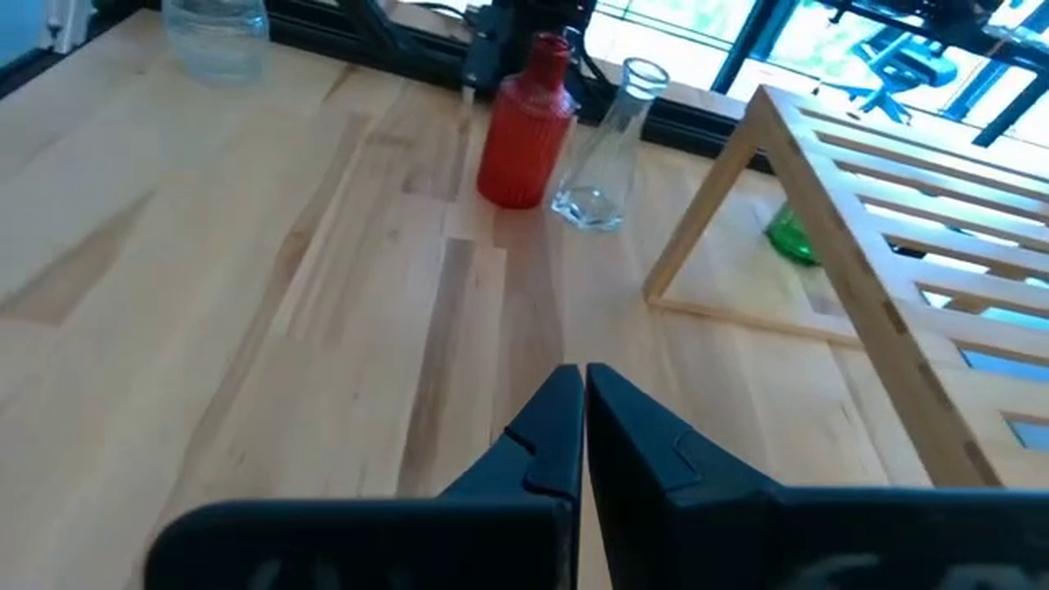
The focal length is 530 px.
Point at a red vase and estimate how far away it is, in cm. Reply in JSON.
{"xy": [533, 107], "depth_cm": 38.1}
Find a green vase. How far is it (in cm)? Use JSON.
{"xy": [784, 231], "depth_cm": 49.8}
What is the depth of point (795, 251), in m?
0.493
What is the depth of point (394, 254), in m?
0.365
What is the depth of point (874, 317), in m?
0.186
